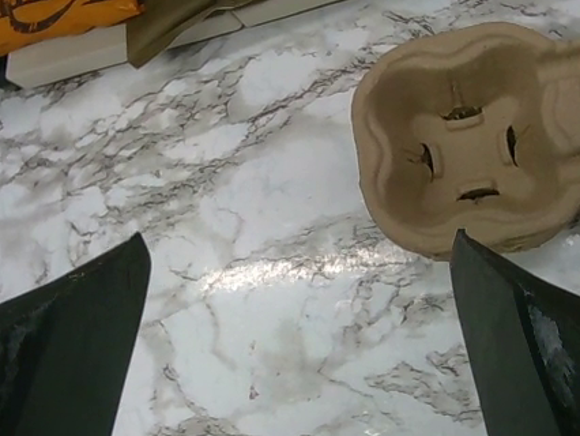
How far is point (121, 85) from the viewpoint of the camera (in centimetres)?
46.3

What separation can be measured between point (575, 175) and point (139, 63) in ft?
1.074

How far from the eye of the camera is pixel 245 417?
0.369 metres

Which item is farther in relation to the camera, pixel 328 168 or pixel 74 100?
pixel 74 100

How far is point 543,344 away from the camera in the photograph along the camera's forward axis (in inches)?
3.43

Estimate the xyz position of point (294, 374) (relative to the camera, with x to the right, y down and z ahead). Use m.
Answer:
(0.004, 0.102, 0.359)

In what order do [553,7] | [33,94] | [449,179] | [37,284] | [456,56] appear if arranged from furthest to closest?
[33,94], [37,284], [553,7], [449,179], [456,56]

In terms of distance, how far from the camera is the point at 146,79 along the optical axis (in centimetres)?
45.3

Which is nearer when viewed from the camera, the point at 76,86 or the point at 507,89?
the point at 507,89

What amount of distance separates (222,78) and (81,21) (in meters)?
0.124

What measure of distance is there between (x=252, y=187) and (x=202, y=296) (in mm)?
87

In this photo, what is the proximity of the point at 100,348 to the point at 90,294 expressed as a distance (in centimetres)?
1.3

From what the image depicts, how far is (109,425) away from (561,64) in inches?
9.15

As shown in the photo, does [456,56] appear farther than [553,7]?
No

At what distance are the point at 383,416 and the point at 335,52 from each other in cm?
24.8

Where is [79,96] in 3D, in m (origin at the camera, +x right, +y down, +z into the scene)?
(-0.188, -0.110, 0.482)

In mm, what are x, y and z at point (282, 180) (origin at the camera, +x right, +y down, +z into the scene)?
(-5, -27, 384)

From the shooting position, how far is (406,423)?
325 millimetres

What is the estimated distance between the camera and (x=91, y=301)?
0.380ft

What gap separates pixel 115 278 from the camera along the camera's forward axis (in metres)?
0.128

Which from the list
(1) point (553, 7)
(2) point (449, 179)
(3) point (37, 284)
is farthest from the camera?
(3) point (37, 284)

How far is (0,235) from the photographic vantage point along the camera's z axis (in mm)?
494

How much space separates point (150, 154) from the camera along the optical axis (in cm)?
43.8
